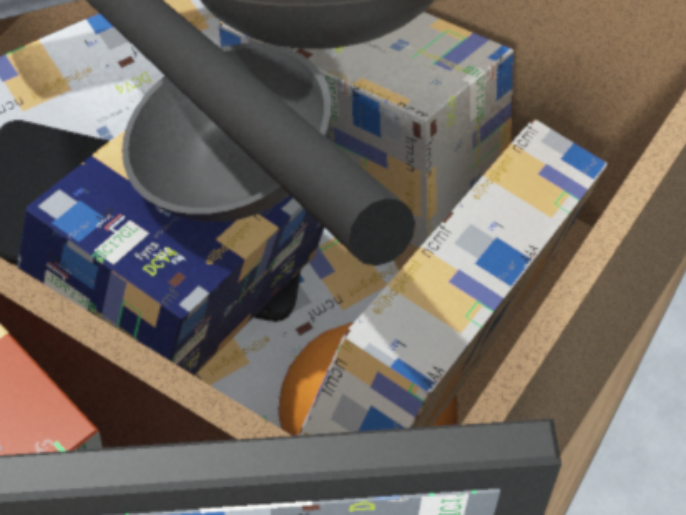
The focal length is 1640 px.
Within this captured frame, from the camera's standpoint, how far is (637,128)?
790 millimetres

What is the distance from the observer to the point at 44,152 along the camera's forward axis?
797mm

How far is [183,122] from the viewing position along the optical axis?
723 millimetres

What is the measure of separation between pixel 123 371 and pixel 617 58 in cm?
30.6

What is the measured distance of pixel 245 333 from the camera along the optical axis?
795 millimetres

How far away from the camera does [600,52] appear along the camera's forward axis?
0.764 metres

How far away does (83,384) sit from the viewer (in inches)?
23.93

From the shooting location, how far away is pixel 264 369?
0.790 meters

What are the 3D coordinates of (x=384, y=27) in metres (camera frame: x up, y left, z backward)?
(0.097, -0.017, -0.688)

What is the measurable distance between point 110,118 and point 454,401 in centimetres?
22.9

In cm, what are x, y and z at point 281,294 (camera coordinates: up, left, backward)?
(-1.8, 3.0, -79.4)

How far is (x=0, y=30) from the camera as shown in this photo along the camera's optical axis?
92.3 centimetres
